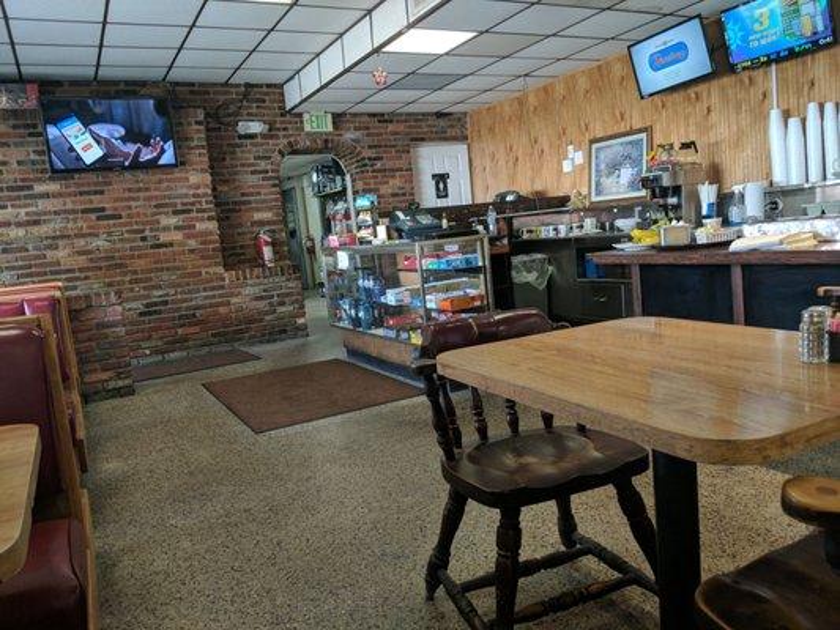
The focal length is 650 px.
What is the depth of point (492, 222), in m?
6.293
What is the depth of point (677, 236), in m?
3.512
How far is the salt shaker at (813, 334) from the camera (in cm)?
130.1
